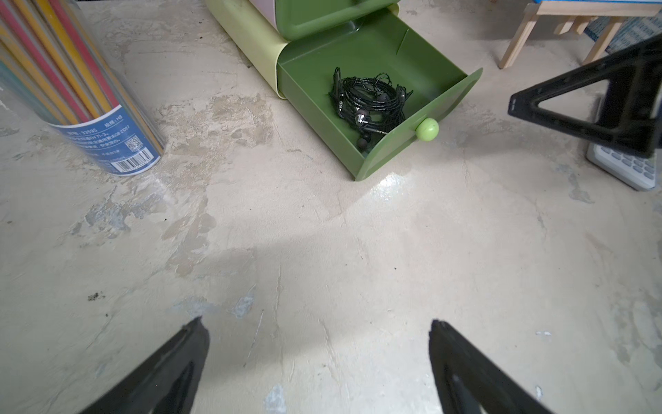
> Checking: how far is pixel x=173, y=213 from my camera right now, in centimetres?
~23 centimetres
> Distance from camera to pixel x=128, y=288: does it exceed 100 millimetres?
yes
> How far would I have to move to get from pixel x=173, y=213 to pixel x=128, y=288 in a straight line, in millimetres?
~69 millimetres
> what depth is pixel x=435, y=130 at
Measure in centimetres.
~25 centimetres
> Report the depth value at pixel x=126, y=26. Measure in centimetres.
~33 centimetres
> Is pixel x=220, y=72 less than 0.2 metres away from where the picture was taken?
no
